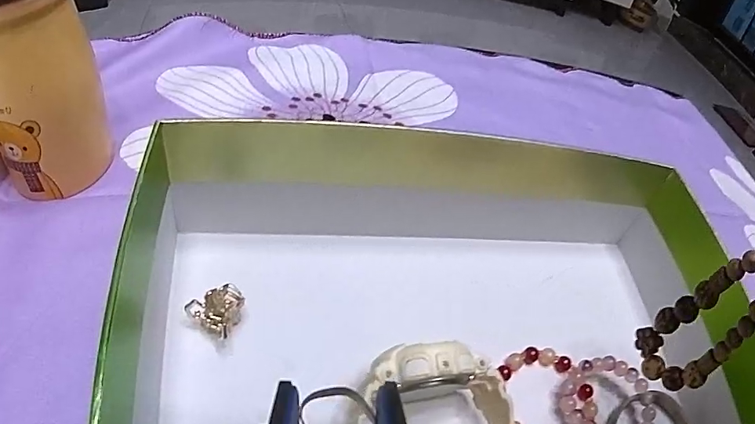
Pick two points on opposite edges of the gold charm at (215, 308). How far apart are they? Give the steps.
True size: about 2.3 cm
Edge pixels: (202, 327), (232, 285)
Size in the image = sqrt((232 - 202)^2 + (327 - 285)^2) = 52 px
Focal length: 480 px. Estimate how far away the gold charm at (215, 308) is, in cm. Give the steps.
Depth = focal length * true size / size in the image = 480 * 2.3 / 52 = 21.2 cm
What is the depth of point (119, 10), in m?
1.25
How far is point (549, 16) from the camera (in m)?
1.69
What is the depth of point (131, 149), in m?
0.27
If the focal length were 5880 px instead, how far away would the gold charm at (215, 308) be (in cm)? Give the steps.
Depth = focal length * true size / size in the image = 5880 * 2.3 / 52 = 260.1 cm
